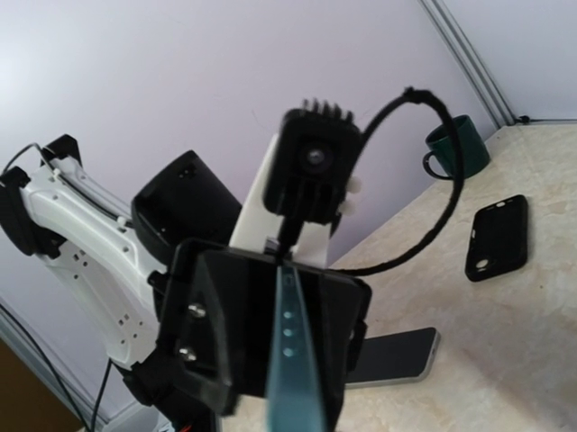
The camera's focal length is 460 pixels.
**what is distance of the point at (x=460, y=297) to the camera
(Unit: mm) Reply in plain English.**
In this image, the depth of the point at (x=460, y=297) is roughly 503 mm.

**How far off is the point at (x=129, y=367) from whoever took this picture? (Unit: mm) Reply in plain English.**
The camera sees the point at (x=129, y=367) at a depth of 566 mm.

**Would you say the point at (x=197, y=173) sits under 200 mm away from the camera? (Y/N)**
N

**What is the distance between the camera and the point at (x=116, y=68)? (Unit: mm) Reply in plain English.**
Measured from the camera, the point at (x=116, y=68) is 751 mm away.

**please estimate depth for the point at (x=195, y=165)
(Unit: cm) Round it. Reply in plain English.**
The point at (x=195, y=165) lies at roughly 29 cm from the camera.

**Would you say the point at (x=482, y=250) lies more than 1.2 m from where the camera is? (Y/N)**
N

